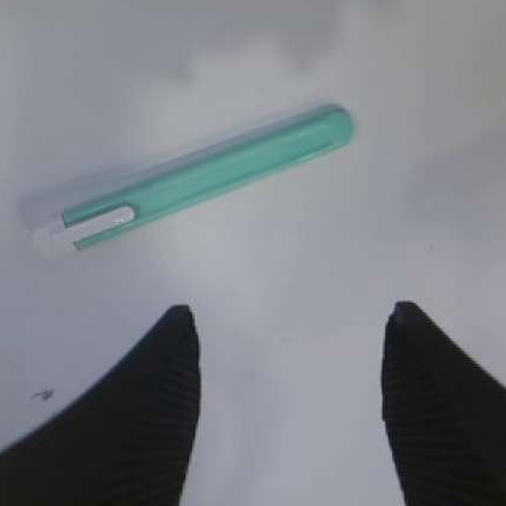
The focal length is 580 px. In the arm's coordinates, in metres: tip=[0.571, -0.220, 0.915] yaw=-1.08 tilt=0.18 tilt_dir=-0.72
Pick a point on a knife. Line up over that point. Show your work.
Knife: pixel (198, 177)
Spot straight below the gripper: (232, 161)
Offset right in the picture ≈ -0.013 m
Offset up in the picture ≈ -0.005 m
Picture right, in the arm's axes = (cos(yaw), sin(yaw)) = (cos(-1.08), sin(-1.08)) = (0.471, -0.882)
Picture up, in the arm's axes = (-sin(yaw), cos(yaw)) = (0.882, 0.471)
Move = offset right * picture right + offset up * picture up = -0.013 * (0.471, -0.882) + (-0.005) * (0.882, 0.471) = (-0.011, 0.009) m
New position = tip + move = (0.571, -0.220) + (-0.011, 0.009) = (0.560, -0.211) m
Length of the move = sqrt((-0.011)^2 + 0.009^2) = 0.014 m
Already lined up (within 0.02 m)? 0.014 < 0.02, so yes
